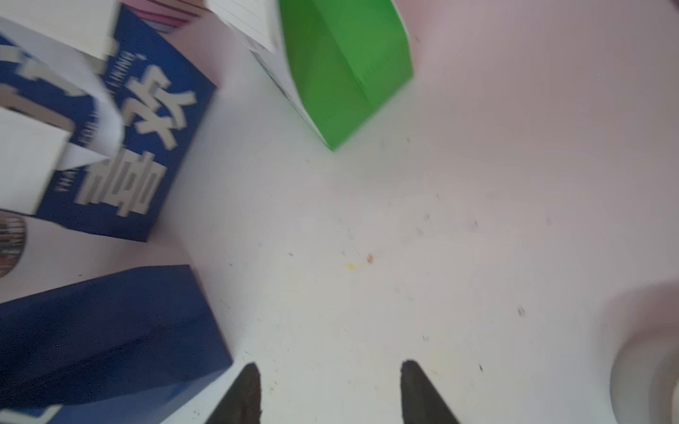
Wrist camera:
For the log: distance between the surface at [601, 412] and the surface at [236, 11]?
about 14.1 inches
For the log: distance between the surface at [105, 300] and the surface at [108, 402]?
about 2.9 inches
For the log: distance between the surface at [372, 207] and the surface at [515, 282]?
about 5.4 inches
